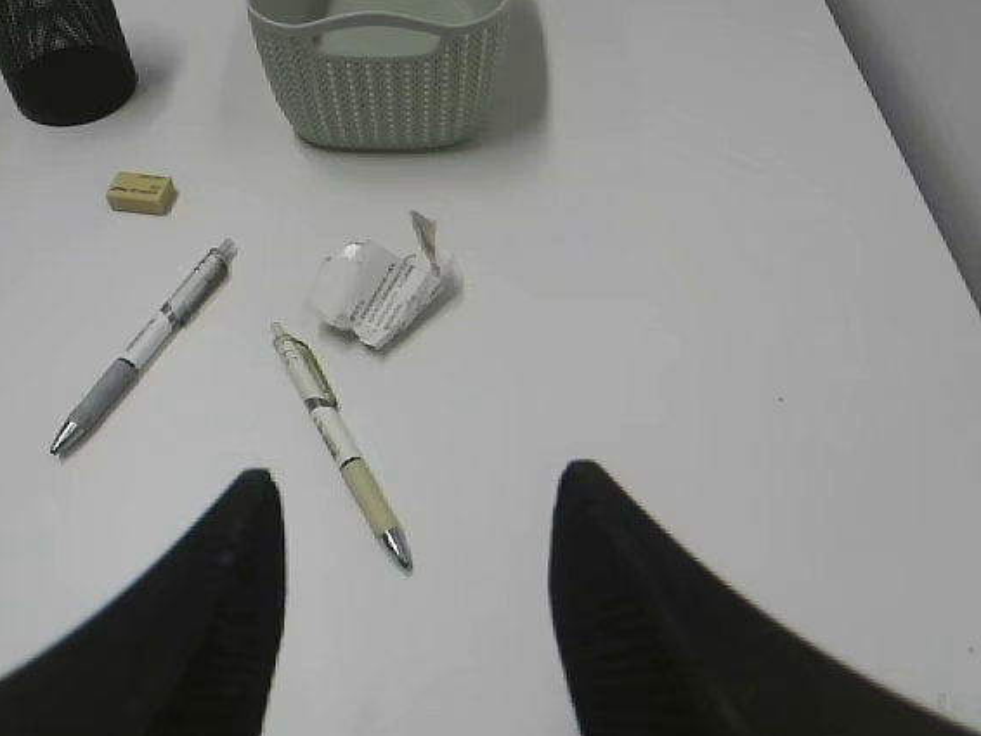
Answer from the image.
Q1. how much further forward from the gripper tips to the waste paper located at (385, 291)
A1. 301 millimetres

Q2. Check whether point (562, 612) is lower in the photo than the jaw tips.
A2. yes

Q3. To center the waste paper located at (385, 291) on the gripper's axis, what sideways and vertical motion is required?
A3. 13 millimetres to the left / 75 millimetres down

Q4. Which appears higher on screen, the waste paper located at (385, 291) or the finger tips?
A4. the waste paper located at (385, 291)

